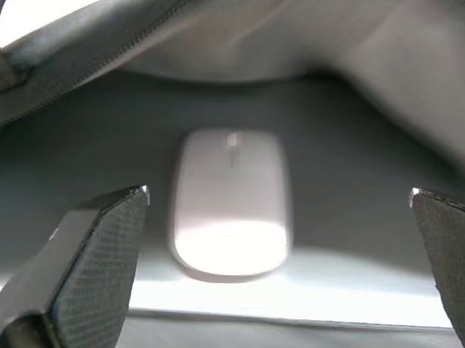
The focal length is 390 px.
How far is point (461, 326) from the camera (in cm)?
8.2
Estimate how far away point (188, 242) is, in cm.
19.0
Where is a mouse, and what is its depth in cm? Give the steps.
Location: (232, 196)
Edge pixels: (174, 203), (289, 203)
Apparent size = 289 - 174 = 115 px
True size ≈ 6.1 cm
Distance from the camera = focal length × true size / apparent size = 390 × 6.1 / 115 = 20.7 cm
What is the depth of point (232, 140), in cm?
23.9
